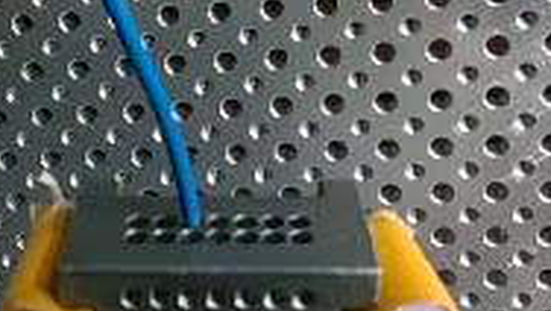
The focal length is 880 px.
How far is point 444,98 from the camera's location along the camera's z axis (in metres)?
0.35

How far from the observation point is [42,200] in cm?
37.7

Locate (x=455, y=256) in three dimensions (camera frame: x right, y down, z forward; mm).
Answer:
(73, 41, 370)

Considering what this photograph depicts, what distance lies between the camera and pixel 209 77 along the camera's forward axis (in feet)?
1.13

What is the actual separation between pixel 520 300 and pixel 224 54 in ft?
0.53

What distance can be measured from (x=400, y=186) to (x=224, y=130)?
0.07 m

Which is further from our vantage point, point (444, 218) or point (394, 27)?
point (444, 218)

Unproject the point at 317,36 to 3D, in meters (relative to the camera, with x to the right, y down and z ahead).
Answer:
(0.016, -0.045, 0.332)

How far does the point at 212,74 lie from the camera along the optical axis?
1.124 feet

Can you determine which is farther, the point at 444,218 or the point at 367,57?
the point at 444,218

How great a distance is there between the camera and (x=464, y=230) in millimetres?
363

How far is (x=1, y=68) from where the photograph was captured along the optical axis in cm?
35.0

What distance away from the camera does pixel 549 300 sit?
375mm

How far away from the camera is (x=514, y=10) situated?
0.32 meters

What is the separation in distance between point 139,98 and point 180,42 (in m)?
0.03

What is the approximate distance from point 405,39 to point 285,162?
0.07m
